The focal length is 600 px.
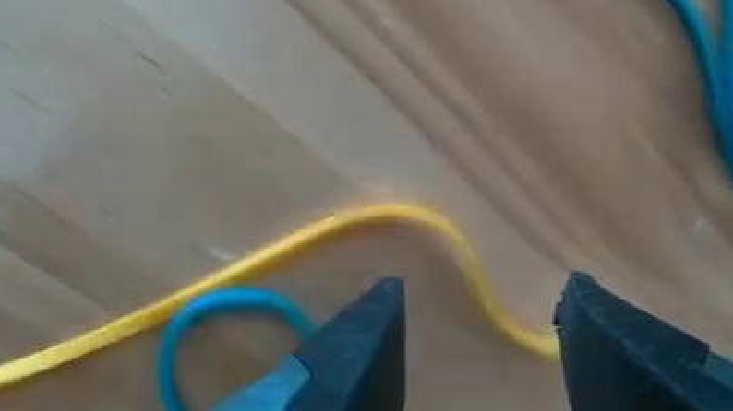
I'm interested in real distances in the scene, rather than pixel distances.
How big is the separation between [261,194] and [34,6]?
45mm

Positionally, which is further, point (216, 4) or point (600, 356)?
point (216, 4)

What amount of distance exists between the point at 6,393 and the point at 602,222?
0.11 m

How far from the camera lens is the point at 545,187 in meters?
0.11

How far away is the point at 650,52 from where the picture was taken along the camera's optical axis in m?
0.11

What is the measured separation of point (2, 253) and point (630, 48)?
0.376 ft

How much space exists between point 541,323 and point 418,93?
5.1cm

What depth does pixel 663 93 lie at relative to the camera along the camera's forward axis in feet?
0.36

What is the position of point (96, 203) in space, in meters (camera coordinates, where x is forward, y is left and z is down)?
(0.104, 0.044, 0.000)

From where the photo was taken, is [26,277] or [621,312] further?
[26,277]

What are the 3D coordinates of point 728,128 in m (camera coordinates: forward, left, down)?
(0.108, -0.070, -0.015)

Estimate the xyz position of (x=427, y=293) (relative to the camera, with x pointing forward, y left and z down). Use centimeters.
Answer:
(11.2, -1.2, 1.7)

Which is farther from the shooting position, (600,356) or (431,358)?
(431,358)

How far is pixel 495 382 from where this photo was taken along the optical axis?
0.12 m

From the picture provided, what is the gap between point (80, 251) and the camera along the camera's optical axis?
105 mm

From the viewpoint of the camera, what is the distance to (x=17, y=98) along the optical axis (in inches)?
3.94

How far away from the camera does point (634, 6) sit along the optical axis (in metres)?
0.11

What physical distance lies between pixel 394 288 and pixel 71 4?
0.07 meters

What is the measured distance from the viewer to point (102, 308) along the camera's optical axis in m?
0.11

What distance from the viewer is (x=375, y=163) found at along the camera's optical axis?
0.11 m
